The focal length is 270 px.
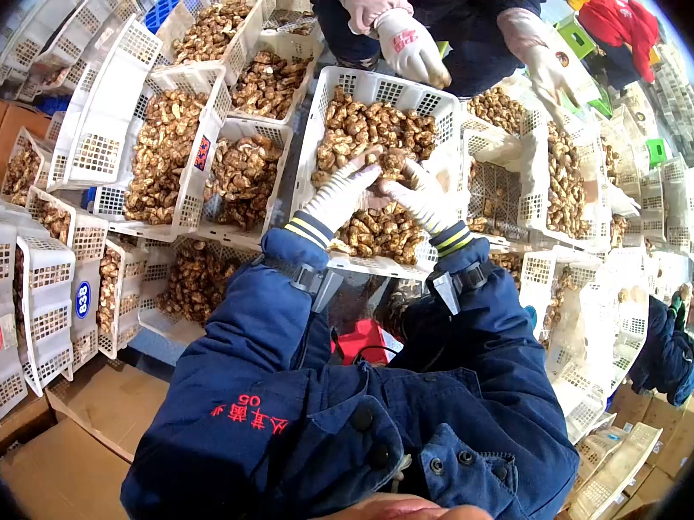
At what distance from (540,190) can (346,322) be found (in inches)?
30.43

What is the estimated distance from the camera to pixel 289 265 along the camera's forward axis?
34.2 centimetres

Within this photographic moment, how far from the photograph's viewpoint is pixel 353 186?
0.366 m

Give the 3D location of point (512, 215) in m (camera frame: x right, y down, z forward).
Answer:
(0.679, -0.180, 0.925)

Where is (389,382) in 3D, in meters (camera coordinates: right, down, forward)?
(0.049, 0.140, 0.280)

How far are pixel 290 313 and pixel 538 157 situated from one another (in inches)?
32.90

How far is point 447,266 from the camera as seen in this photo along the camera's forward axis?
367mm

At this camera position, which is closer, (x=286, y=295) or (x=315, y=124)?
(x=286, y=295)

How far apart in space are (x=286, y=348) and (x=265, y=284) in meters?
0.089

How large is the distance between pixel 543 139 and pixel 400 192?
2.129 ft

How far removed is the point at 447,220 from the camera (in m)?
0.370

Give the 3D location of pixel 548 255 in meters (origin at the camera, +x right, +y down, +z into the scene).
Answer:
(0.603, -0.011, 0.623)

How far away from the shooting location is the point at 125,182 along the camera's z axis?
1.987 feet

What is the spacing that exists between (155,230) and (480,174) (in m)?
1.087

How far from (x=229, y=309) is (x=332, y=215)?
0.191 m

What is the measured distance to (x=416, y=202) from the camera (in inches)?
14.80

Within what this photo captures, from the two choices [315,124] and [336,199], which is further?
[315,124]

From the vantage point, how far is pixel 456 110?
562mm

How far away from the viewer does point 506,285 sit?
0.335 m

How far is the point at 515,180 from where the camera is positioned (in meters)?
0.926
